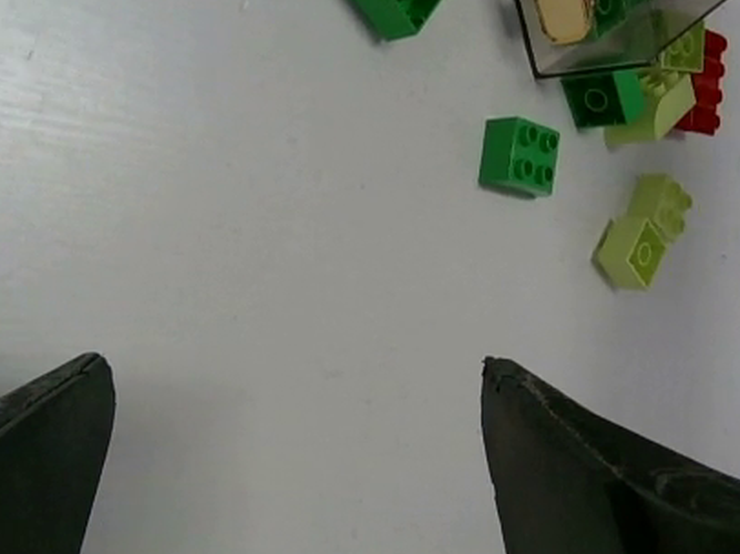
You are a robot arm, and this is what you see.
The left/right displacement of the dark green lego @ <602, 99> relative to the tool tip is 15.5 centimeters to the right.
Only counting the approach direction, the dark green lego @ <602, 99> is forward of the fingertip plane by 24.1 centimeters.
